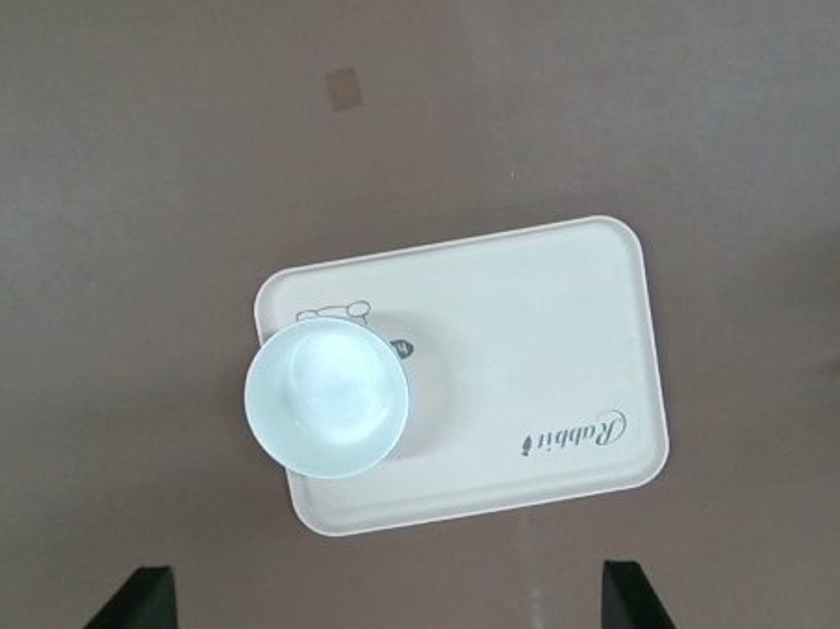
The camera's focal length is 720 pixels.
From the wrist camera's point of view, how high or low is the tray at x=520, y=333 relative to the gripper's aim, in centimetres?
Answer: up 0.4 cm
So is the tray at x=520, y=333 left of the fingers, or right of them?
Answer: right
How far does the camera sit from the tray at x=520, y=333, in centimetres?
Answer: approx. 57.1 cm
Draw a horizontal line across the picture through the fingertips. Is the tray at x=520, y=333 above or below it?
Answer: above
